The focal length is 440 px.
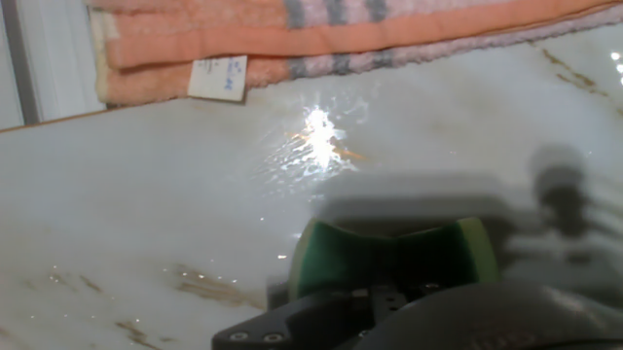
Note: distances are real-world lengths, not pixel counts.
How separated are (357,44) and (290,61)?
35mm

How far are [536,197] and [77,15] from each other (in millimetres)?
257

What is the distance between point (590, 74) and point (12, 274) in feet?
1.041

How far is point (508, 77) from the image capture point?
0.747 ft

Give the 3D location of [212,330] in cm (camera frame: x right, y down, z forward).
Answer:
(-5.4, 7.9, 22.9)

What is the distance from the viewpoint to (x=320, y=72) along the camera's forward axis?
0.739 ft

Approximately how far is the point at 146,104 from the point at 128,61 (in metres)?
0.023

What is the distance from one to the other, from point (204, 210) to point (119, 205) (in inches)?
1.75

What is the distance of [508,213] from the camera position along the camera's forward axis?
22.8cm

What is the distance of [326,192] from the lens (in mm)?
229

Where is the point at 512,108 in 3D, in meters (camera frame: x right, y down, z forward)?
(0.100, -0.035, 0.228)

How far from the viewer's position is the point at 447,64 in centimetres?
22.8

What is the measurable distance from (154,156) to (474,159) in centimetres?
16.6

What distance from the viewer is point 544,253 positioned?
228 millimetres

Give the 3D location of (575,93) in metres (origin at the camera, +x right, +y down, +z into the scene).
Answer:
(0.133, -0.043, 0.227)

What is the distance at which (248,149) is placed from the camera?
229 millimetres

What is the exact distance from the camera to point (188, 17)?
21.6cm

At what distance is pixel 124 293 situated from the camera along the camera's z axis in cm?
22.9
